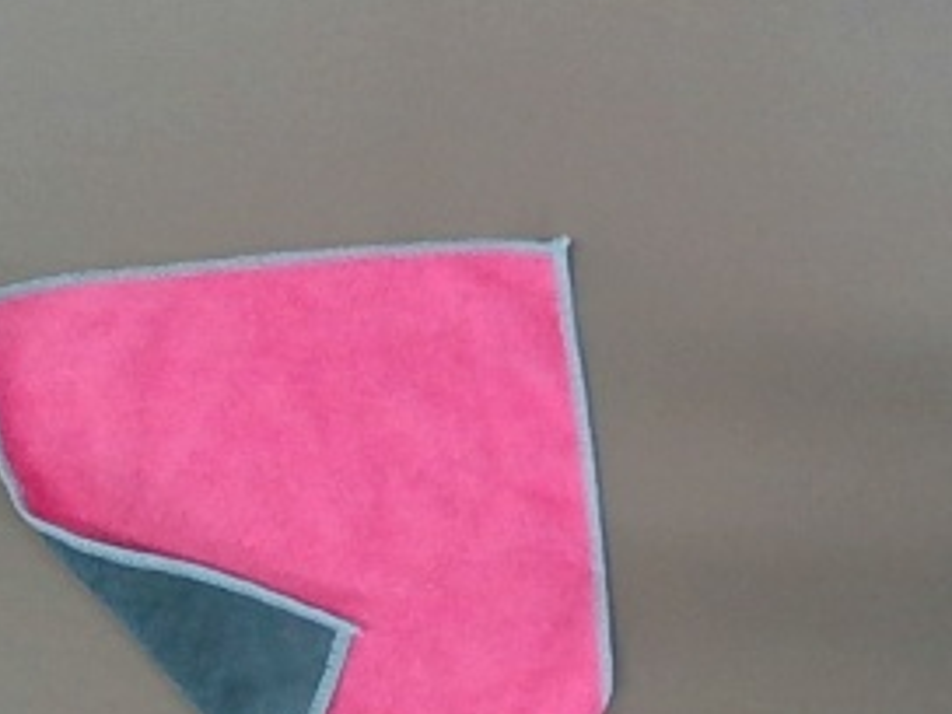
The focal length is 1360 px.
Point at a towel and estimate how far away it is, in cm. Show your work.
Position in the image: (320, 512)
Edge pixels: (60, 554), (601, 503)
Size in the image = sqrt((601 - 60)**2 + (554 - 503)**2) = 543 px
True size ~ 22.3 cm
Depth = focal length * true size / size in the image = 1360 * 22.3 / 543 = 55.9 cm
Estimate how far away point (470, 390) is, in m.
0.54
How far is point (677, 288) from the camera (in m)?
0.53
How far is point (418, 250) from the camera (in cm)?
52.8
